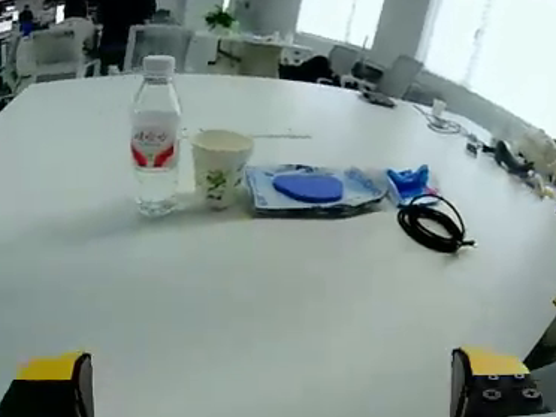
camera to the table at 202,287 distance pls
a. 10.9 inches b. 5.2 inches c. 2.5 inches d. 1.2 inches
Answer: a.
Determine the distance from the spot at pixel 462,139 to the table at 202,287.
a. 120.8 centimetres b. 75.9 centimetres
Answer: a.
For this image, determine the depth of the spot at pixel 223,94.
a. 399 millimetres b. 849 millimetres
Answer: b.
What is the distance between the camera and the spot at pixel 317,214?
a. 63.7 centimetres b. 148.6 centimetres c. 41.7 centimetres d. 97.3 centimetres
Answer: c.
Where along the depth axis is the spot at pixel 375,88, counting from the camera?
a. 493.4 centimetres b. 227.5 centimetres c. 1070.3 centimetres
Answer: b.
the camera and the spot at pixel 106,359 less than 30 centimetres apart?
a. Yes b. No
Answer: a.
